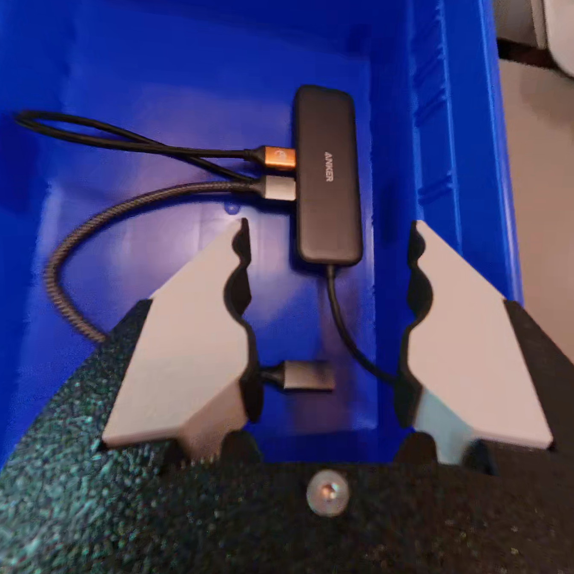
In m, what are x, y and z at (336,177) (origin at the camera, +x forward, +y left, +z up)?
(0.200, -0.031, 0.068)

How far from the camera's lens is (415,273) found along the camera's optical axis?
99 millimetres

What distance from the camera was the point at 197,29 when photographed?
0.703 ft

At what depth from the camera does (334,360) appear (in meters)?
0.212

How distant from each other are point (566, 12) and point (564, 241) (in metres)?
0.229

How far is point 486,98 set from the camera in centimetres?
13.2

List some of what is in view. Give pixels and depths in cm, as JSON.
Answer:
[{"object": "loose plug", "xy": [309, 375], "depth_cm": 19.6}, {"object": "hub", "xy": [328, 176], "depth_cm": 19.9}, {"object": "blue bin", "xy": [187, 34], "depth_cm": 21.3}]

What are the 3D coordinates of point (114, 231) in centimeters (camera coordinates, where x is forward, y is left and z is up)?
(19.8, 9.1, 3.2)

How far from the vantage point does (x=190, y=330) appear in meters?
0.087

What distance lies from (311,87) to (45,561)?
23.0cm

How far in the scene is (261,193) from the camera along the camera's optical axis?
194 mm

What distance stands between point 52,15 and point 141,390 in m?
0.212

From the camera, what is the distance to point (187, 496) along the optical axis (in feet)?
0.180

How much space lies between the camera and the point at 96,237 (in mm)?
196

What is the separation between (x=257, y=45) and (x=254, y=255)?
143 mm
